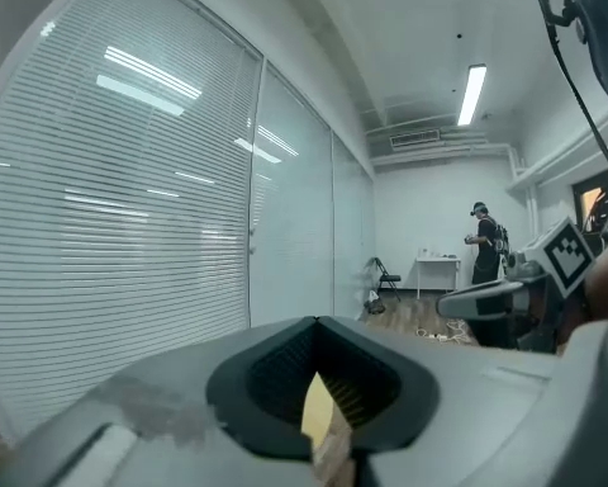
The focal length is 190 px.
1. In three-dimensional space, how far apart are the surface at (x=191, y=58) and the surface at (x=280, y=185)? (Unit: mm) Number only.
863
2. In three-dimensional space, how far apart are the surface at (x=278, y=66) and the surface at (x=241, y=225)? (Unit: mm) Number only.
1146
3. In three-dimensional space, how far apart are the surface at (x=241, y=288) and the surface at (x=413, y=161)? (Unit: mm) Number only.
4059
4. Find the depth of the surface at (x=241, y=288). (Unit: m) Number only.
0.99
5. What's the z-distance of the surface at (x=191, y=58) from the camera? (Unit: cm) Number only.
56
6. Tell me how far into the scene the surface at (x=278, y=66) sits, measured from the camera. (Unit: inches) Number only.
39
